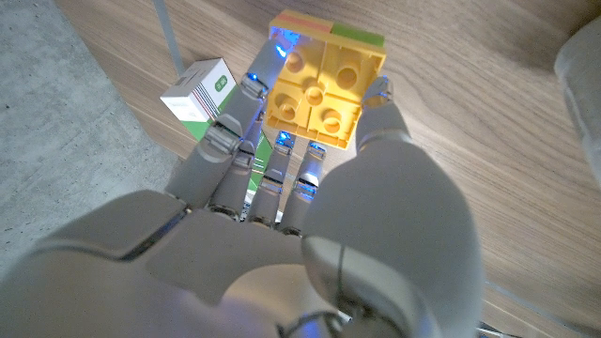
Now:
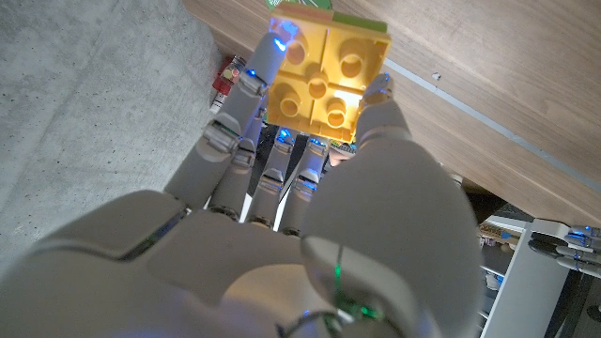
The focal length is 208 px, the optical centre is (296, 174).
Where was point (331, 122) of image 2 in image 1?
moved
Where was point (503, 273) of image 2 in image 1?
out of view
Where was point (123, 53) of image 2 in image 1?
[64, 182]
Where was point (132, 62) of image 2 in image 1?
[74, 189]
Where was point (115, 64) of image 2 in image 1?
[50, 194]
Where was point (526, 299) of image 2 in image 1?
out of view
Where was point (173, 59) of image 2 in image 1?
[127, 179]
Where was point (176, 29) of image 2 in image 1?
[136, 154]
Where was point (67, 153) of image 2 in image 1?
out of view
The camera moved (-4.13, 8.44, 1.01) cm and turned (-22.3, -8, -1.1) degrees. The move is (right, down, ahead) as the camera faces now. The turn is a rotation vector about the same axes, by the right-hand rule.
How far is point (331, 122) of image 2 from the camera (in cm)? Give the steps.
Same point in image 1: it moved, so can't triangulate
Estimated depth ≈ 14.0 cm
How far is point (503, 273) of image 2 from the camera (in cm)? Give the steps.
Same point in image 1: out of view, so can't triangulate
Estimated depth ≈ 167.9 cm
